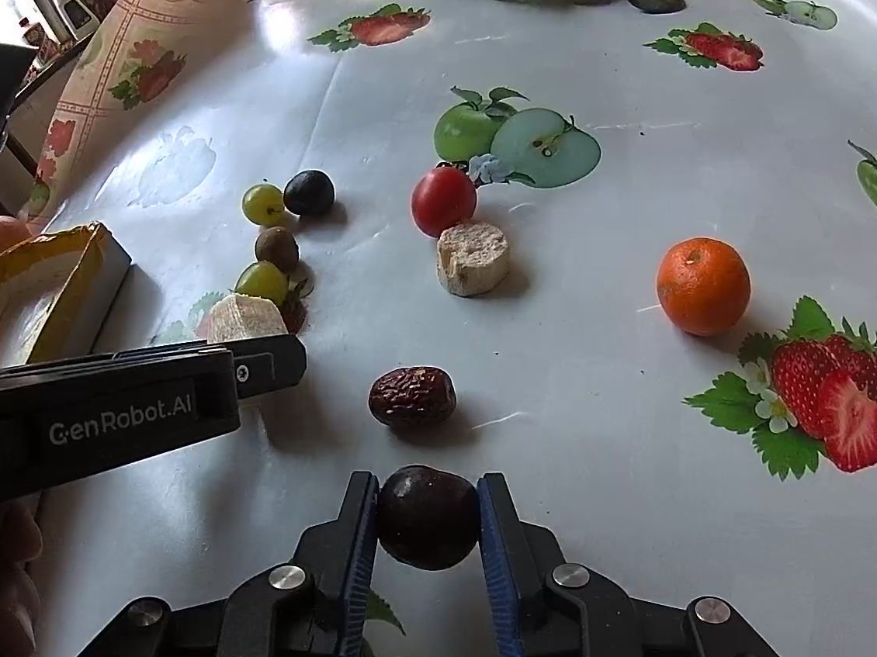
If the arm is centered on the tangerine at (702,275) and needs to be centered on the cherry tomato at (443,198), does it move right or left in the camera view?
left
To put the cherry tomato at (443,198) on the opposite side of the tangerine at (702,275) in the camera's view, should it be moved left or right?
right
